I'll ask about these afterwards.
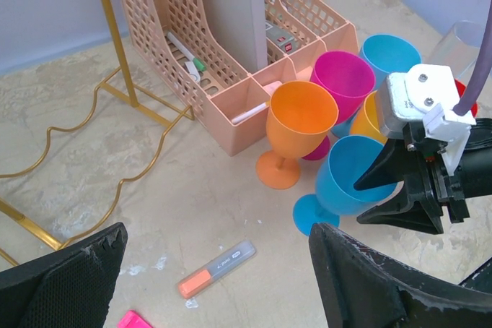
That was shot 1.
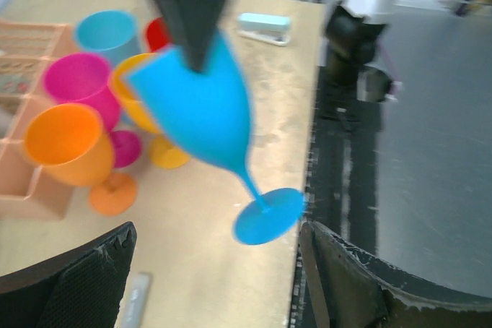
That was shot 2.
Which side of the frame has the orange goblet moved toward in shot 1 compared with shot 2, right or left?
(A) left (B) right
(B) right
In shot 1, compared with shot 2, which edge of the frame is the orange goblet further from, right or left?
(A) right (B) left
(B) left
